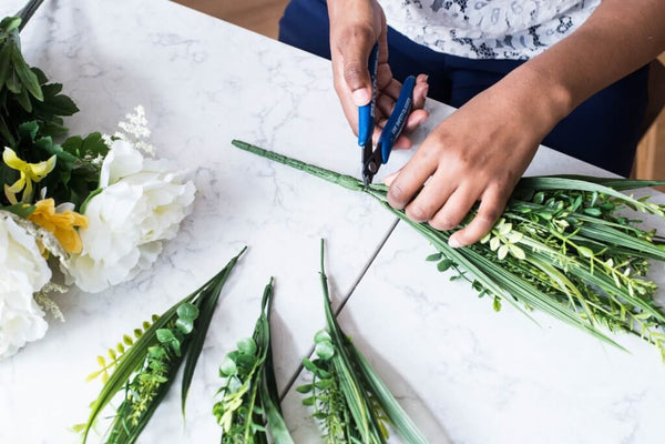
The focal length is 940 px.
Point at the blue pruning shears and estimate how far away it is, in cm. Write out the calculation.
Pixel: (390, 125)
Edges: (368, 184), (378, 43)
Size in pixels = sqrt((378 - 368)**2 + (184 - 43)**2) = 141 px
Actual size ~ 12.7 cm
Distance = focal length * actual size / size in pixels = 940 * 12.7 / 141 = 84.7 cm
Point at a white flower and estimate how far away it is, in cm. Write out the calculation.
Pixel: (129, 218)
Edges: (89, 291), (161, 160)
Size in pixels = sqrt((161 - 89)**2 + (291 - 160)**2) = 149 px
Actual size ~ 12.4 cm
Distance = focal length * actual size / size in pixels = 940 * 12.4 / 149 = 78.2 cm
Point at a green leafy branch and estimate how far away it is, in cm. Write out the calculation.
Pixel: (252, 387)
Edges: (247, 443), (270, 279)
Size in pixels = sqrt((270 - 247)**2 + (443 - 279)**2) = 166 px
Actual size ~ 13.2 cm
Distance = focal length * actual size / size in pixels = 940 * 13.2 / 166 = 74.7 cm
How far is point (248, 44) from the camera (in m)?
0.950
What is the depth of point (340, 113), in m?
0.911
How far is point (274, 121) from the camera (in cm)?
91.0
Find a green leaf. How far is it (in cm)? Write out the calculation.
Pixel: (203, 322)
Edges: (183, 415), (245, 246)
Size in pixels = sqrt((245 - 183)**2 + (415 - 246)**2) = 180 px
Actual size ~ 15.6 cm
Distance = focal length * actual size / size in pixels = 940 * 15.6 / 180 = 81.5 cm
